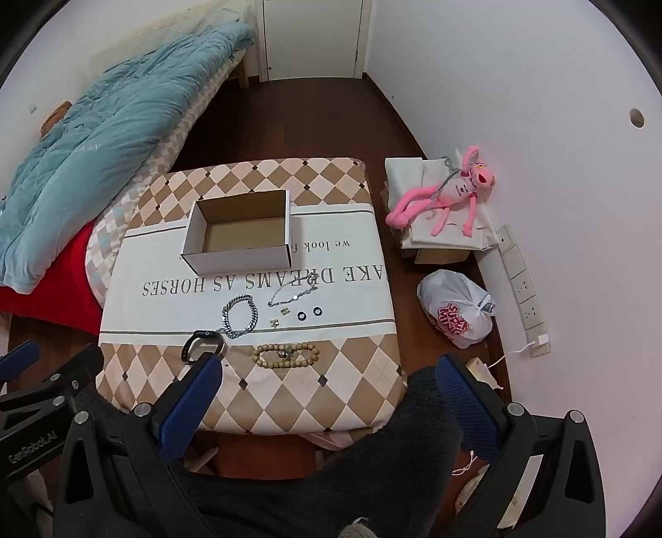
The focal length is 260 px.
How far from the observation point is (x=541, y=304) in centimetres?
55.4

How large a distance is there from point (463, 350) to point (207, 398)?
0.913 m

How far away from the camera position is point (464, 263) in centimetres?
90.5

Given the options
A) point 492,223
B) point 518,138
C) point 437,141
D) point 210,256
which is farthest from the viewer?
point 437,141

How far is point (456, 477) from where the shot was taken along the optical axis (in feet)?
2.104

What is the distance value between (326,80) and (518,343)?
233.2cm

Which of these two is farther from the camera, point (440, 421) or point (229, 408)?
point (229, 408)

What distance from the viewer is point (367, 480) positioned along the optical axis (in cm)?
25.7

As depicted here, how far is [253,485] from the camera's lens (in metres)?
0.292

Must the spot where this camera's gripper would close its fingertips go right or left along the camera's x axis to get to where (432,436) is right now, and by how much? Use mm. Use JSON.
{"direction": "right", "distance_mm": 138}

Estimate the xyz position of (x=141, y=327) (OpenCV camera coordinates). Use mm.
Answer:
(-339, 82, 366)

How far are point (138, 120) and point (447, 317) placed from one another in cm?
107.9

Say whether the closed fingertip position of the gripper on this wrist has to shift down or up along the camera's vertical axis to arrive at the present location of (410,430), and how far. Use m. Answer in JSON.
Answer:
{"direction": "down", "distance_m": 0.170}

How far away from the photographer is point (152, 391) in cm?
32.0

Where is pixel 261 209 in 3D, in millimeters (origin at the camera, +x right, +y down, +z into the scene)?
(-125, -134, 449)

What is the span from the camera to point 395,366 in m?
0.367

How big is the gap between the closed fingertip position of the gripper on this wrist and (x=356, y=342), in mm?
262

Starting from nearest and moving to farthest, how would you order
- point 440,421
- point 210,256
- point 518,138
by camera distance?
point 440,421, point 210,256, point 518,138

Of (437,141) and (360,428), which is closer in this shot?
(360,428)

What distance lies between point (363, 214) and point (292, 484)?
0.495 metres

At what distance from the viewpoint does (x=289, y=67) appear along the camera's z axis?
5.337 feet

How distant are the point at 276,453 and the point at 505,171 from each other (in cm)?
115.2

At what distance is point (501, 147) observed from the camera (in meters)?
0.608

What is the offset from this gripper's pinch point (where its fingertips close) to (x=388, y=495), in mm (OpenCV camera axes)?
(74, 231, 99)

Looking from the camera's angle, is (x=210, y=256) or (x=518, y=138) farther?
(x=518, y=138)

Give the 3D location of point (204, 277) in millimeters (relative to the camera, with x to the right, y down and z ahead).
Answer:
(-221, -7, 416)

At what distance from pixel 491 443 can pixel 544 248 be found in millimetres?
747
